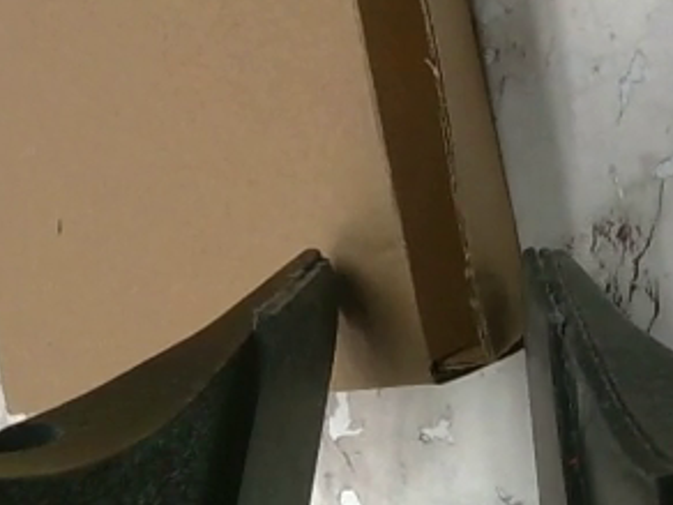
distance from camera to the spot at (203, 153)? No need to be exact. 17 cm
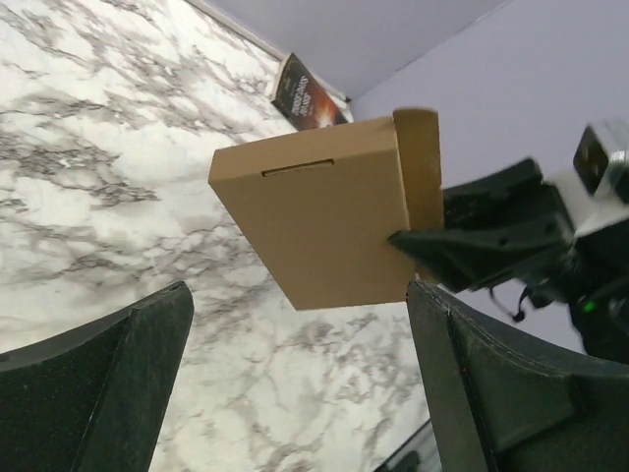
distance from camera to the spot at (260, 256)? No need to be exact. 33 cm
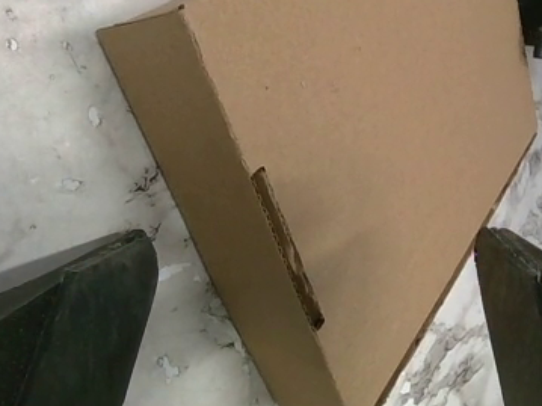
distance from camera to the spot at (313, 355)? No need to be exact. 17 cm
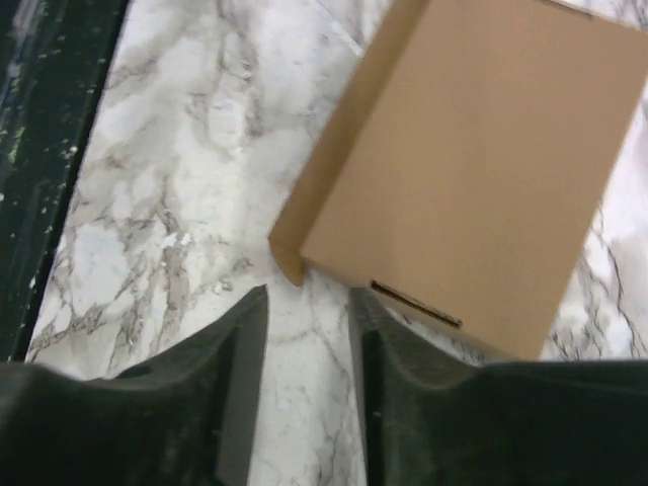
distance from camera to the spot at (592, 141)? No need to be exact. 21 cm
